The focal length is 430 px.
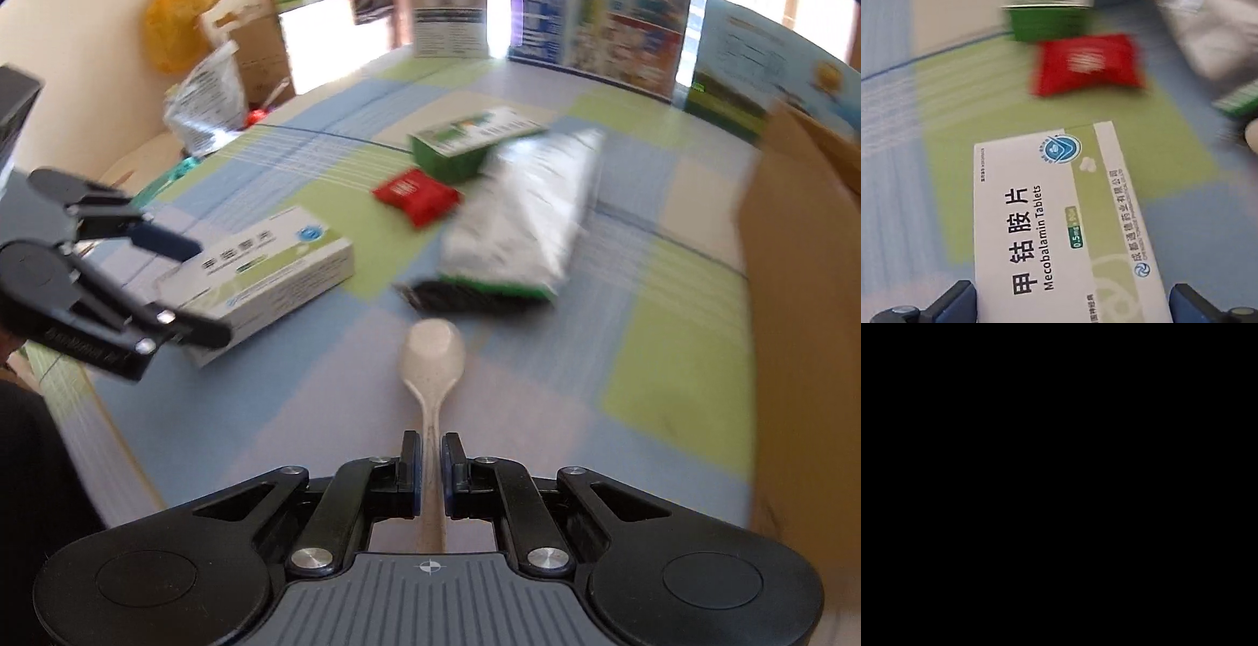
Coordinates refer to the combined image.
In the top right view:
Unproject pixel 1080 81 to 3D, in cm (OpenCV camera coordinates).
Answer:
(1.2, -4.8, 25.3)

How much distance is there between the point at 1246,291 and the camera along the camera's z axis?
0.175 metres

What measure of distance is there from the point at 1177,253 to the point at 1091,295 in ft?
0.253

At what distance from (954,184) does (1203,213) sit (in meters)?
0.132

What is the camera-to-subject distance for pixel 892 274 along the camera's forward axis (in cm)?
20.0

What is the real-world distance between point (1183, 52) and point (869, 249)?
0.229m

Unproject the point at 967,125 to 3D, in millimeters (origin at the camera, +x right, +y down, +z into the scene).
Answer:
(-55, -22, 254)

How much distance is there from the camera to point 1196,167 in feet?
0.717

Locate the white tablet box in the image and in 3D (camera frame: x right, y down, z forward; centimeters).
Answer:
[1068,249], at (0.3, 2.9, 13.8)

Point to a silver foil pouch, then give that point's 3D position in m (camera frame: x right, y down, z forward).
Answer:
(1226, 17), at (0.098, -0.087, 0.232)

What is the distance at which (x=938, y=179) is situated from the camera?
0.761 ft

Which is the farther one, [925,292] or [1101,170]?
[925,292]

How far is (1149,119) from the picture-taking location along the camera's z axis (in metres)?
0.242

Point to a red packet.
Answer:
(1085, 71)

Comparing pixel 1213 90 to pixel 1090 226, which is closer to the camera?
pixel 1090 226

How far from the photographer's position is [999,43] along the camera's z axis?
0.969ft

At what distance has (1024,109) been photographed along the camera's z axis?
25.6 cm

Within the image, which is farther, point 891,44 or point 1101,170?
point 891,44

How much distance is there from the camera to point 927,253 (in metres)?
0.206

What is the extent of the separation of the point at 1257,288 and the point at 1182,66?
0.151m
